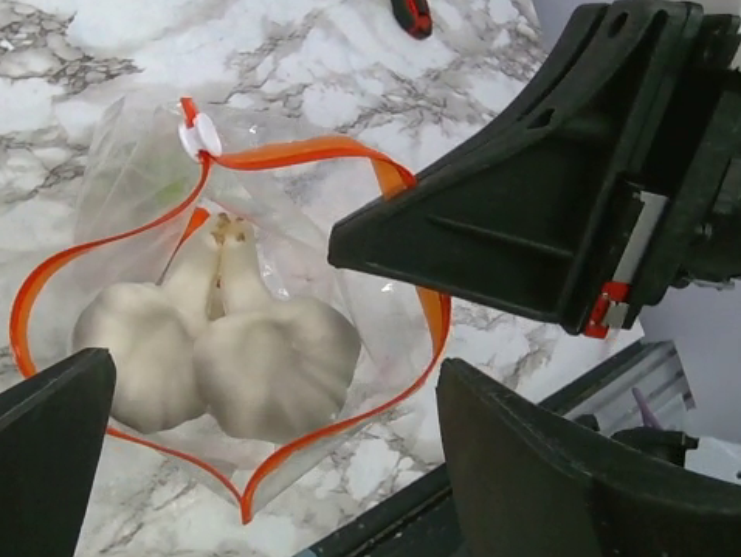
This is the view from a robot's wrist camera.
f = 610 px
[request] Can you tell me the distance from the gripper's fingers to the bag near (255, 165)?
(A) 48 mm (B) 89 mm (C) 26 mm
[reply] (B)
